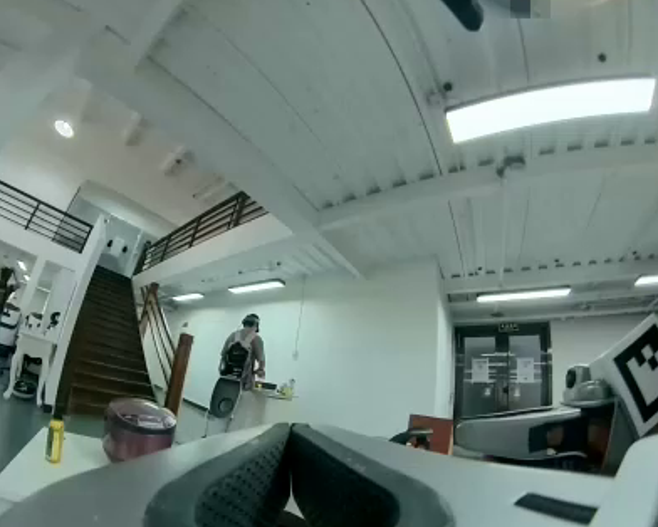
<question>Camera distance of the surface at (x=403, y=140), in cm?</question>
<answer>182 centimeters</answer>
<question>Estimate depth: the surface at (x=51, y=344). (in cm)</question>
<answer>162 centimeters</answer>
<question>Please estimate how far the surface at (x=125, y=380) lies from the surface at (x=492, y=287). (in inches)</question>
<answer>209 inches</answer>
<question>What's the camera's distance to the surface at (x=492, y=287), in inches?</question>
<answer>131 inches</answer>
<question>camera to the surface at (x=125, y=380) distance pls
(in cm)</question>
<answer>254 centimeters</answer>
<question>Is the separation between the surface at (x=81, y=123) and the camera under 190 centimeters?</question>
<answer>No</answer>
